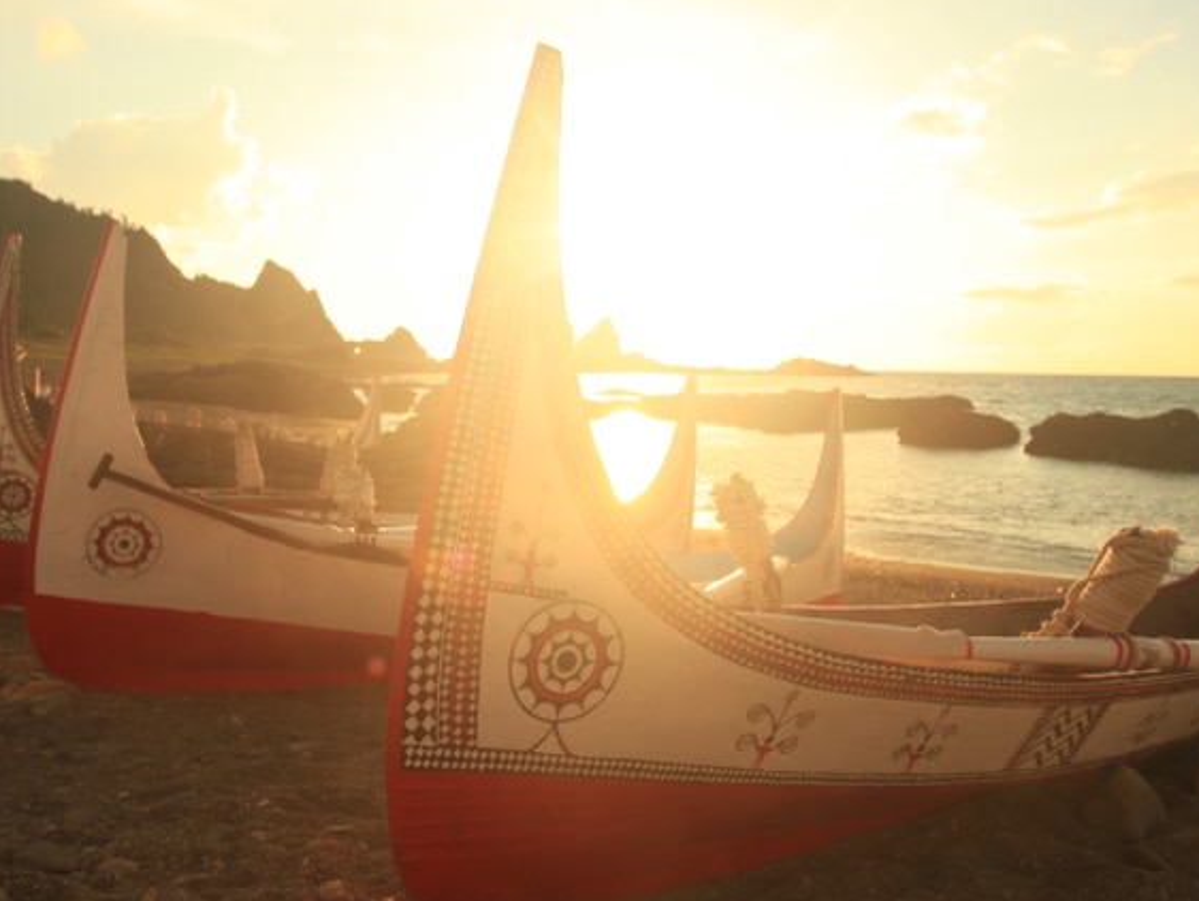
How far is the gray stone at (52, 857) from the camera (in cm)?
512.5
